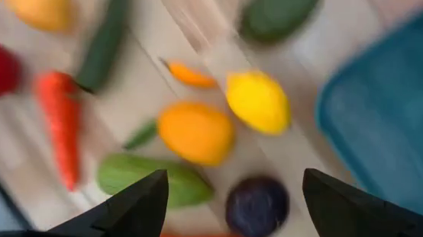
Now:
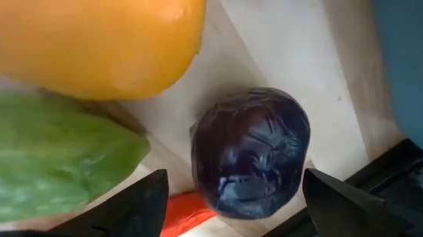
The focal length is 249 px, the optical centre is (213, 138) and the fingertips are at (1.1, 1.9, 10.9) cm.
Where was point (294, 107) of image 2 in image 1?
[276, 186]
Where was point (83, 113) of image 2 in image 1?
[189, 171]
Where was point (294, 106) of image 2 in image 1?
[277, 185]
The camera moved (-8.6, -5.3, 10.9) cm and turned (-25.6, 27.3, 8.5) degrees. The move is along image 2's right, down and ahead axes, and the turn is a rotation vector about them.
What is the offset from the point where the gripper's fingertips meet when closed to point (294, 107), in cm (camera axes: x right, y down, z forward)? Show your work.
In image 1: (276, 186)
Lens distortion: small
Corrected for the turn = (276, 186) rotated by (25.6, -27.3, -8.5) degrees = (151, 70)
Parallax in x = 151 - 294 = -143 px
Pixels from centre = 151 - 213 = -62 px
Depth = (focal length * move right - pixels from centre * move ahead) / parallax = (249 * (-8.6) - (-62) * 10.9) / (-143) = (-2141.4 - (-675.8)) / (-143) = -1465.6 / (-143) = 10.2 cm
Right of the camera = (x - centre x) * depth / focal length = (294 - 213) * 10.2 / 249 = 3.3 cm
Down from the camera = (y - centre y) * depth / focal length = (107 - 138) * 10.2 / 249 = -1.3 cm
Offset = (right, down, depth) - fingertips = (3.3, -1.3, 10.2) - (1.1, 1.9, 10.9) = (2.2, -3.2, -0.7) cm
Between the fingers? no
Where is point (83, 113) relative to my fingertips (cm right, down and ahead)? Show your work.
In image 1: (189, 171)
Lens distortion: small
Corrected for the turn = (189, 171) rotated by (25.6, -27.3, -8.5) degrees = (44, 65)
Parallax in y = 65 - 113 = -48 px
Pixels from centre = 65 - 138 = -73 px
Depth = (focal length * move down - pixels from centre * move ahead) / parallax = (249 * (-5.3) - (-73) * 10.9) / (-48) = (-1319.7 - (-795.7)) / (-48) = -524 / (-48) = 10.9 cm
Right of the camera = (x - centre x) * depth / focal length = (83 - 213) * 10.9 / 249 = -5.7 cm
Down from the camera = (y - centre y) * depth / focal length = (113 - 138) * 10.9 / 249 = -1.1 cm
Offset = (right, down, depth) - fingertips = (-5.7, -1.1, 10.9) - (1.1, 1.9, 10.9) = (-6.8, -3.0, 0.0) cm
Between the fingers? no
